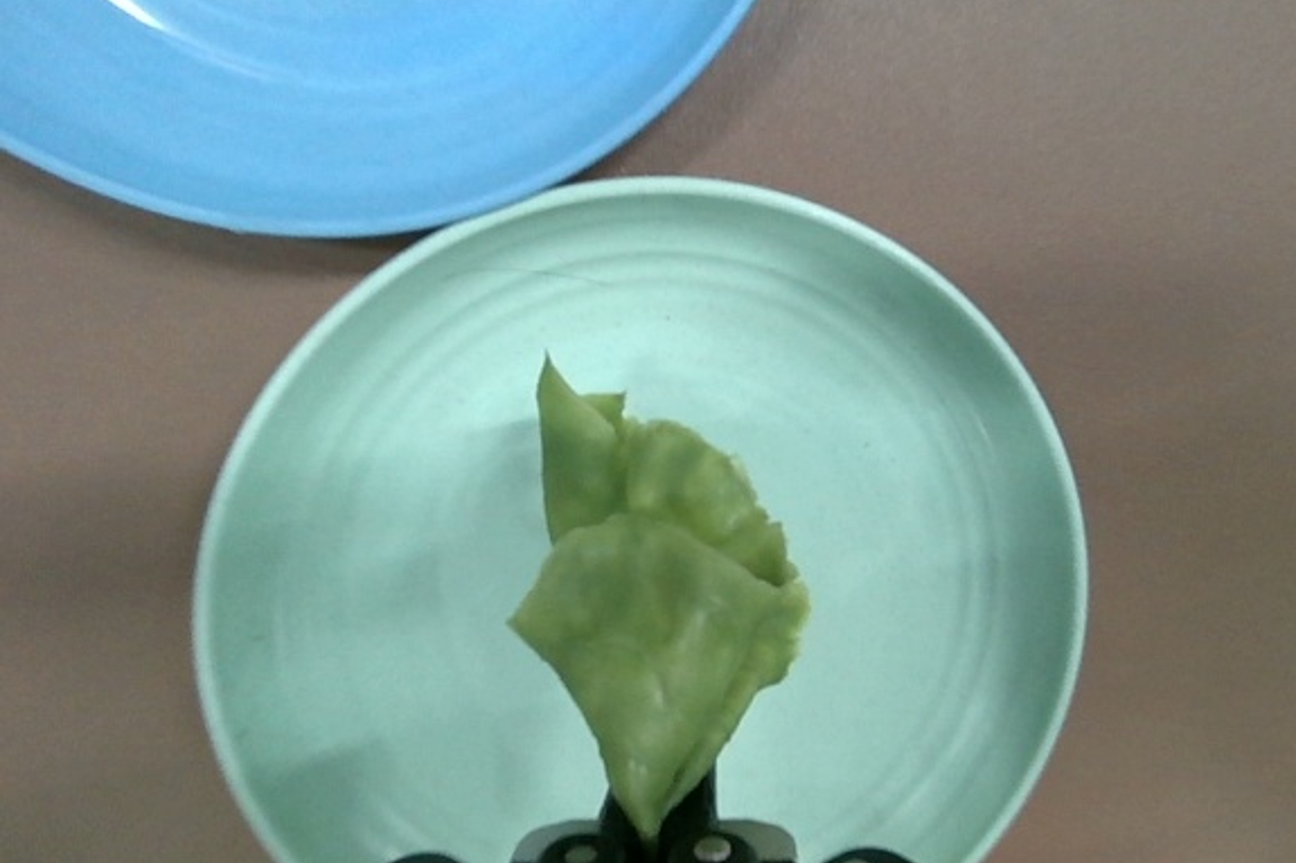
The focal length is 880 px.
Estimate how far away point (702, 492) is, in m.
0.160
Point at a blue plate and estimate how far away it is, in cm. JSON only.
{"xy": [341, 48], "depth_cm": 18.7}
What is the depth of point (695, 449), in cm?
16.3
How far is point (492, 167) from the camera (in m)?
0.187
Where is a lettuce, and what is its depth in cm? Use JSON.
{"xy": [654, 611], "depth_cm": 14.5}
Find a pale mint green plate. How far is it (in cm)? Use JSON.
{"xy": [904, 433], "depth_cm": 21.9}
